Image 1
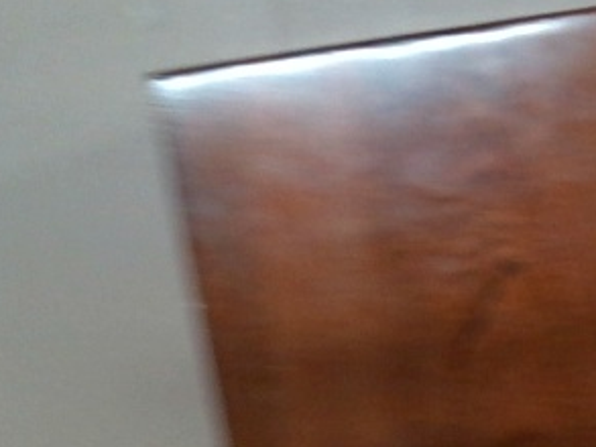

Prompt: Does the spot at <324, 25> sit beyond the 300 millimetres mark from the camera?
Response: yes

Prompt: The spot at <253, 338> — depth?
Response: Close to 399 millimetres.

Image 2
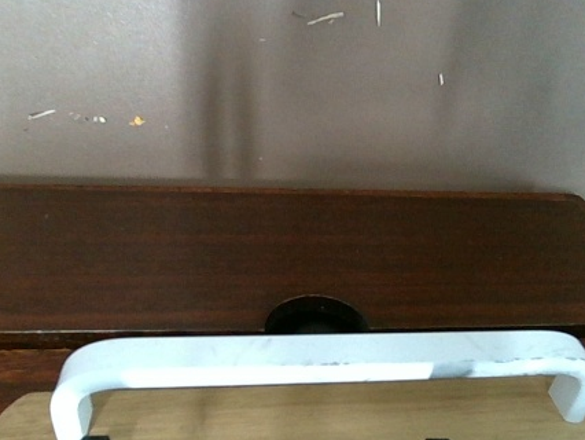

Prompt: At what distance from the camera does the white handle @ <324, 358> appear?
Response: 145 millimetres from the camera.

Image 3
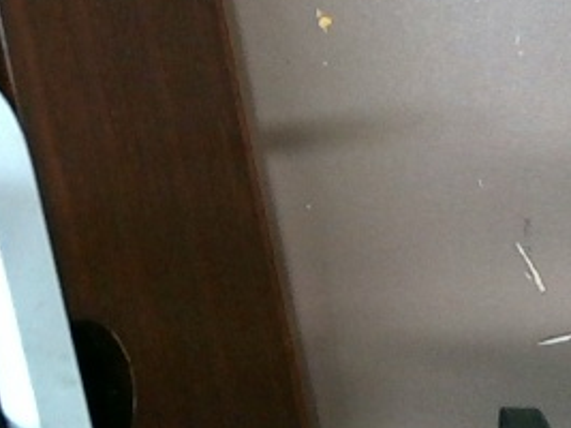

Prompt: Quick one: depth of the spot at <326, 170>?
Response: I'd estimate 283 millimetres.

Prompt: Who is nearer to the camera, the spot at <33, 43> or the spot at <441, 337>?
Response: Should be the spot at <33, 43>.

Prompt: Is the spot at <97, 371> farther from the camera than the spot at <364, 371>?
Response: no

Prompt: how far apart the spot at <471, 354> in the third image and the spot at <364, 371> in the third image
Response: I get 39 millimetres.

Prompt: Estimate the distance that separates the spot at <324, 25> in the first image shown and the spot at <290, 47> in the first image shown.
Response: 30 millimetres or so.

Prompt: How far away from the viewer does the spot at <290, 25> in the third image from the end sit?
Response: Roughly 590 millimetres.

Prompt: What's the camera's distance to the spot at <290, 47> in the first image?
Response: 592 millimetres.

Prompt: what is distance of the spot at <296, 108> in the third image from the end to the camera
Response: I'd estimate 385 millimetres.

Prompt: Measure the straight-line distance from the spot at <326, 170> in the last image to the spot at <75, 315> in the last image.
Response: Best guess: 113 millimetres.

